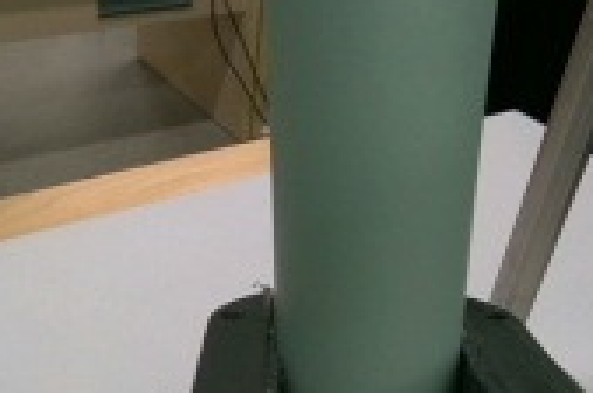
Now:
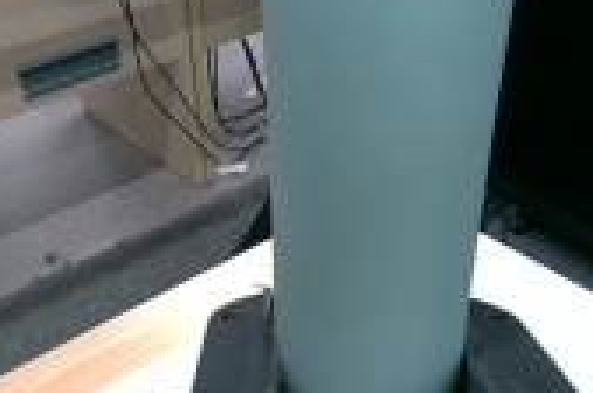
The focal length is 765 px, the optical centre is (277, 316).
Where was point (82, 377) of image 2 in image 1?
[189, 182]
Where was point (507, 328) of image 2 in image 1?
on the gripper
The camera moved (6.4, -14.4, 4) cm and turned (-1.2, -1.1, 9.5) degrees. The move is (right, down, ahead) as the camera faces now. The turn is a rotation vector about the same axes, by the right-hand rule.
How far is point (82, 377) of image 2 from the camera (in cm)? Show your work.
In image 1: (189, 182)
Lens distortion: small
With the camera's turn undone = (189, 182) rotated by (1.2, 1.1, -9.5) degrees = (181, 181)
Parallax in y = 181 - 377 = -196 px
Pixels from centre = 181 - 316 = -135 px
Depth = (focal length * move down - pixels from centre * move ahead) / parallax = (765 * (-14.4) - (-135) * 4) / (-196) = (-11016 - (-540)) / (-196) = -10476 / (-196) = 53.4 cm
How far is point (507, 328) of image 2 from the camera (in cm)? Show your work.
In image 1: it moves with the camera, so can't triangulate
Depth: about 9.8 cm
